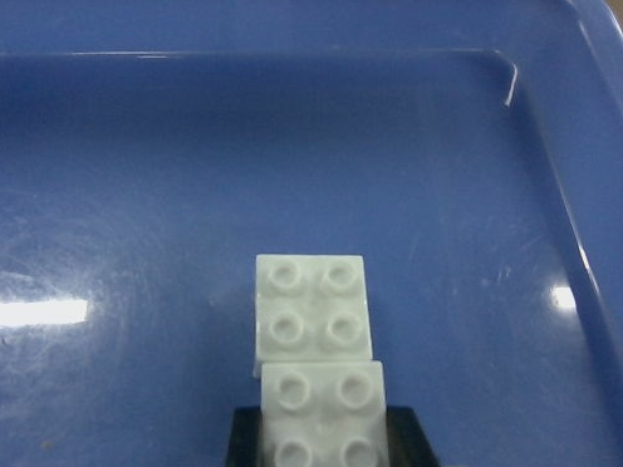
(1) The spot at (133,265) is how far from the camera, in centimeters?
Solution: Around 18.6cm.
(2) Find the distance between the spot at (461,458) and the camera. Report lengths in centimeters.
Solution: Around 16.8cm.
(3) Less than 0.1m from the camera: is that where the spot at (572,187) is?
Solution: No.
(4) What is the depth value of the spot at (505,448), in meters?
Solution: Around 0.171m.
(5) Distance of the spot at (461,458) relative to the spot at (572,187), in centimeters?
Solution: Around 10.5cm.
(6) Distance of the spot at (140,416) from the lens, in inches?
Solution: Around 6.5in.
